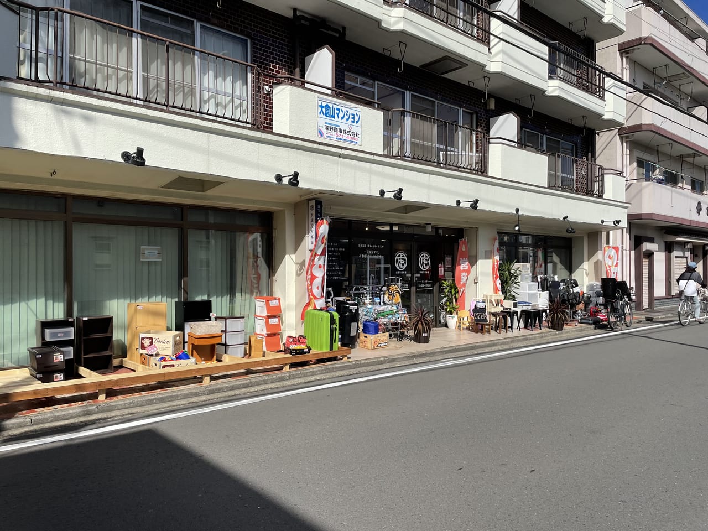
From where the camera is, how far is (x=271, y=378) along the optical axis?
8.31 m

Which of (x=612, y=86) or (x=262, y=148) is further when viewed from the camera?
(x=612, y=86)

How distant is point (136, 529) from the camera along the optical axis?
3.60 m

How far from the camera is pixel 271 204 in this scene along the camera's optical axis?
10930mm

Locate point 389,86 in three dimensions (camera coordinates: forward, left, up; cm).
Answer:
(1316, -89, 455)

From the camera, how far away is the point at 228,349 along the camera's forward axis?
9352mm

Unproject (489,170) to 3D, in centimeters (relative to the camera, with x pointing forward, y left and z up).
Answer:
(1432, -376, 264)

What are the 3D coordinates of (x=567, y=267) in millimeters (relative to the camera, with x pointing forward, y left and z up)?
(20641, -8526, -99)

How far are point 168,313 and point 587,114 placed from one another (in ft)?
51.8

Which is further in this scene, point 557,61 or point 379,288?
point 557,61

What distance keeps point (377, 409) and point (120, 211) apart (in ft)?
19.3

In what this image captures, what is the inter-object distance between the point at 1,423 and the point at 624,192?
800 inches

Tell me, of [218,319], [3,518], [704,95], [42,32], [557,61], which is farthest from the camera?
[704,95]

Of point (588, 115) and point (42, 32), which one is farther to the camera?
point (588, 115)

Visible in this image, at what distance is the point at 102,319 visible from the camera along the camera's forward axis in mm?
8367

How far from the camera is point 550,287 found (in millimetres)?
16672

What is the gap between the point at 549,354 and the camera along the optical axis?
11.1 m

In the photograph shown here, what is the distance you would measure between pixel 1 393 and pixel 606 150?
75.1 ft

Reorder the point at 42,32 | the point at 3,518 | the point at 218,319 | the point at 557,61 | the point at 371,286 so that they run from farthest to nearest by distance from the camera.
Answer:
the point at 557,61, the point at 371,286, the point at 218,319, the point at 42,32, the point at 3,518

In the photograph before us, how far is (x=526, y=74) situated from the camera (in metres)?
15.0

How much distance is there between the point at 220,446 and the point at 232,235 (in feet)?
20.1

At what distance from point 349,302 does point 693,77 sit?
2363 centimetres

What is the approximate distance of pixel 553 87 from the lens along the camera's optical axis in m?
16.1
